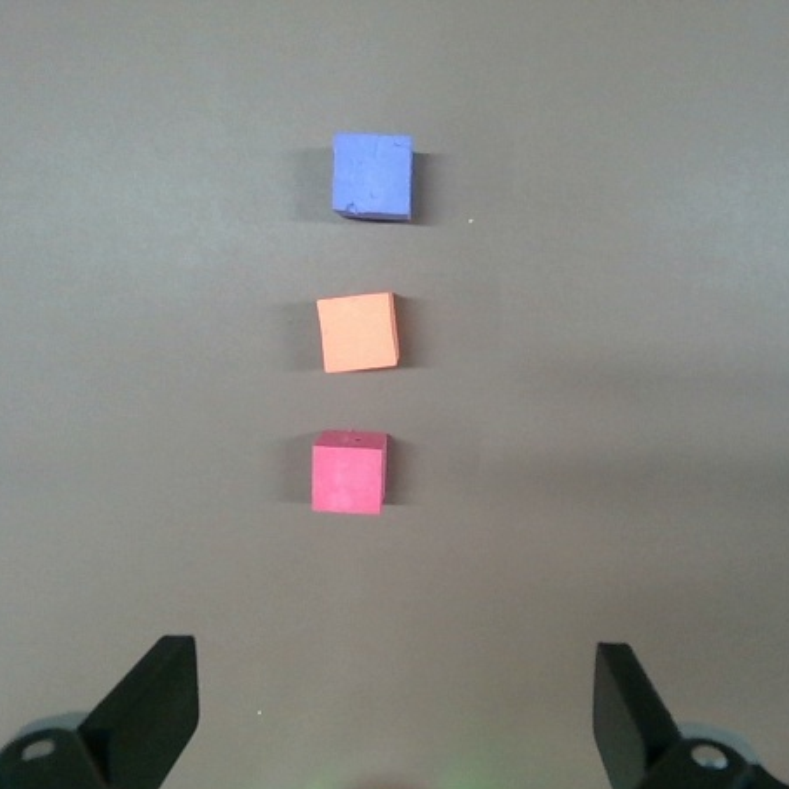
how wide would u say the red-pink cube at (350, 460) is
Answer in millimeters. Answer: 63 millimeters
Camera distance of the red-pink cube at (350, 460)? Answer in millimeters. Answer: 581 millimeters
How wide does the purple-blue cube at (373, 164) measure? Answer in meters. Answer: 0.062 meters
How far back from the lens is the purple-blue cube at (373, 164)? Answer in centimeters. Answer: 53.1 centimeters
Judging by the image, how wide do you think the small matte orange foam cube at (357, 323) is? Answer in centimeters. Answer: 6.0 centimeters
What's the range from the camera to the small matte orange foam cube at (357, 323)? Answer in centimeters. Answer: 54.2 centimeters
